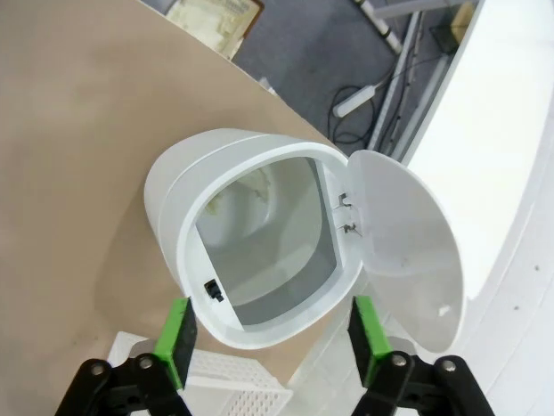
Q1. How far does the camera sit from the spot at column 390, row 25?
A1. About 1452 mm from the camera.

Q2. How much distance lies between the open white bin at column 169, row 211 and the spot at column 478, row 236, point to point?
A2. It's about 725 mm.

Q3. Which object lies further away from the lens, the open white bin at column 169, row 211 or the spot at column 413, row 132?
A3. The farther one is the spot at column 413, row 132.

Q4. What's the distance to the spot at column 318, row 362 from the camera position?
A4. About 1519 mm.

